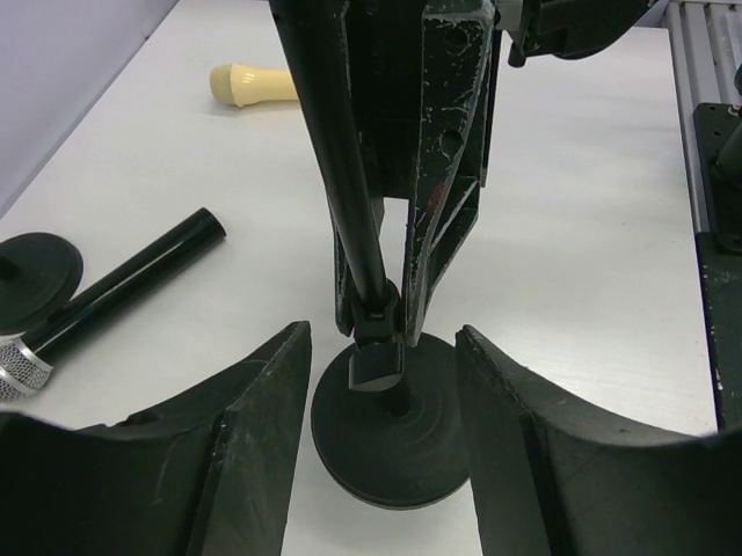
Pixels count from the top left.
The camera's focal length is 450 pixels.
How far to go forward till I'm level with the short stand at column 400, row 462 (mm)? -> Approx. 9 mm
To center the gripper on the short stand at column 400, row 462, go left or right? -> Right
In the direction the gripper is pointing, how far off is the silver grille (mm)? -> Approx. 86 mm
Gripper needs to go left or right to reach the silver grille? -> Left
